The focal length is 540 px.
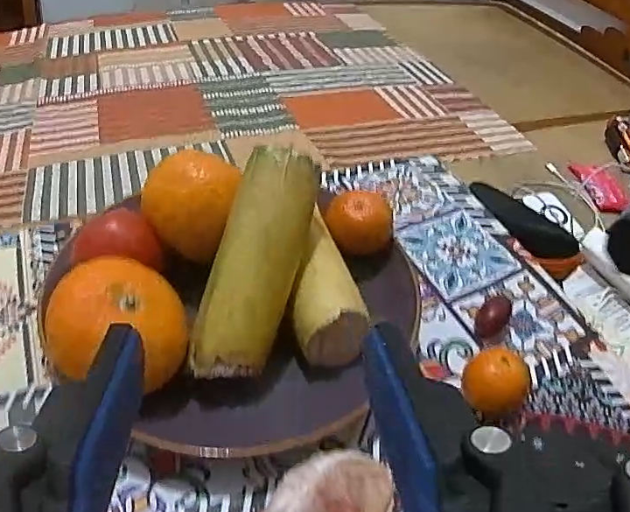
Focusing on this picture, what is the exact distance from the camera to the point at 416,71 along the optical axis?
3.392 ft

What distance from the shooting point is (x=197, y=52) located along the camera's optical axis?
3.328ft

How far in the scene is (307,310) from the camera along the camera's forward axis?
24.1cm

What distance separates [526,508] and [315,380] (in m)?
0.18

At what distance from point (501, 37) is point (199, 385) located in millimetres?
1342

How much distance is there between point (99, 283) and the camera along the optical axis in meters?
0.21

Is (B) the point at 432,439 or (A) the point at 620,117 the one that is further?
(A) the point at 620,117

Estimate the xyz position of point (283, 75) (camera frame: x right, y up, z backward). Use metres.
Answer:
(-0.056, 0.332, -0.957)

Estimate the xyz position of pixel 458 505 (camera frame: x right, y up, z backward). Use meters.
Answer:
(0.022, -0.037, -0.072)

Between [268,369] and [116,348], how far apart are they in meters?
0.15

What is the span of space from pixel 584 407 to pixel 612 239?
155 mm

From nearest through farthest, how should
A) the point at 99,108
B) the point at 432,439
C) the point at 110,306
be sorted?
1. the point at 432,439
2. the point at 110,306
3. the point at 99,108

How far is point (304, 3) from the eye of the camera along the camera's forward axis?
4.358 feet

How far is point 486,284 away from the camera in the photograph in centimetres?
32.3

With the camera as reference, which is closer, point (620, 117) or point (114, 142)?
point (114, 142)

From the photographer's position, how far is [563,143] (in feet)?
2.87

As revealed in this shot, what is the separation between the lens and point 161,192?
0.856ft

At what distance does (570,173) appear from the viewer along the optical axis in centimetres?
79.7

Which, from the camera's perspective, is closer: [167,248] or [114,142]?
[167,248]

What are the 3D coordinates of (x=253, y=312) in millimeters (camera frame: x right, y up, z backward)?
(-26, -24, -228)

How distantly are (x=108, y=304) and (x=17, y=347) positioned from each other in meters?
0.10

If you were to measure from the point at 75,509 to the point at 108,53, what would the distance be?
1097mm

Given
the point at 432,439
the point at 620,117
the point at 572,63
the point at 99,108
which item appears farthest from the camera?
the point at 572,63
